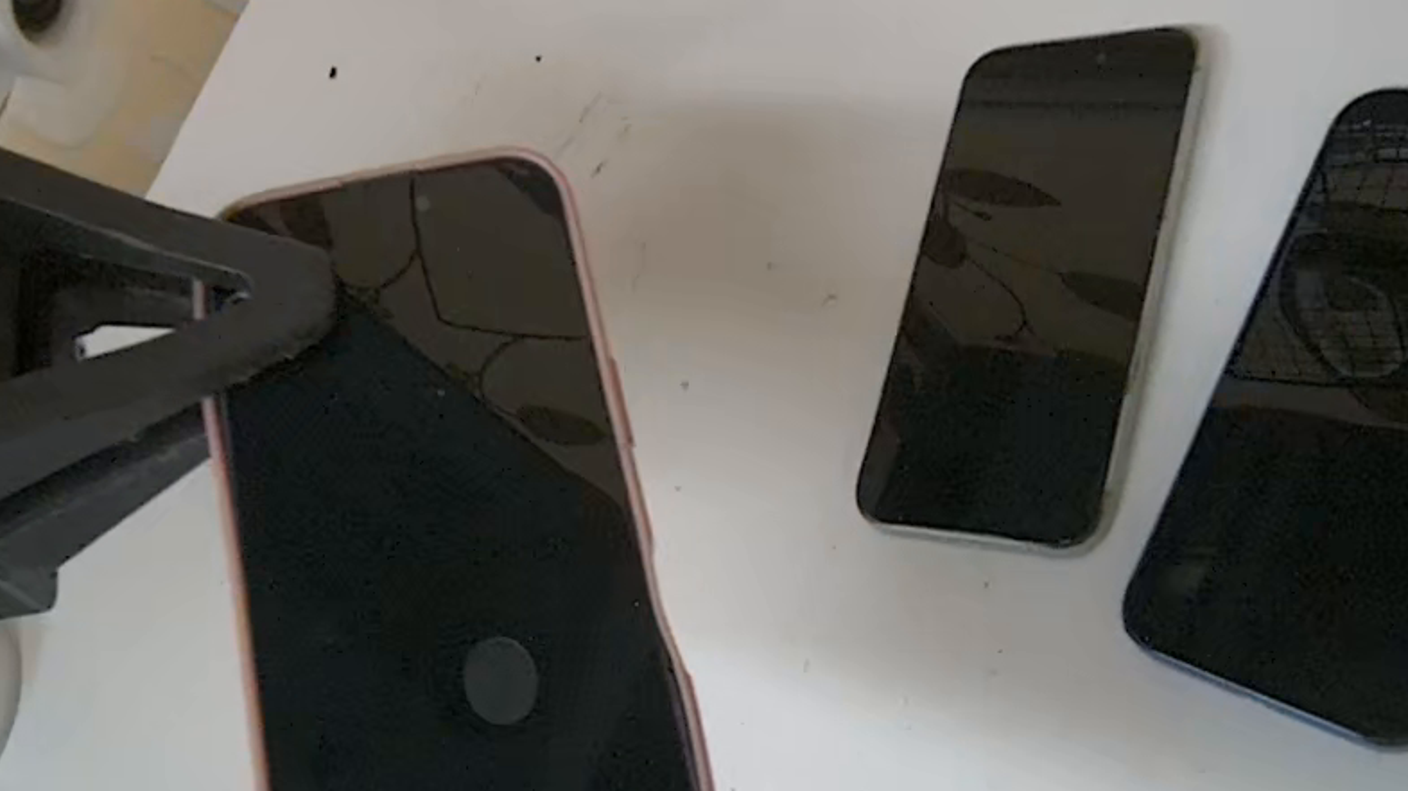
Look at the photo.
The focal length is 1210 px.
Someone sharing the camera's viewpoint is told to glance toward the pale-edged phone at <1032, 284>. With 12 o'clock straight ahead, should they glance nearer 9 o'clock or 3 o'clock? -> 3 o'clock
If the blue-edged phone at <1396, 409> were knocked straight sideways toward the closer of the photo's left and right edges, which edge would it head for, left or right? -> right
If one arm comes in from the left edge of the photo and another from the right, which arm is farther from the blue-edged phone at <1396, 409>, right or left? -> left
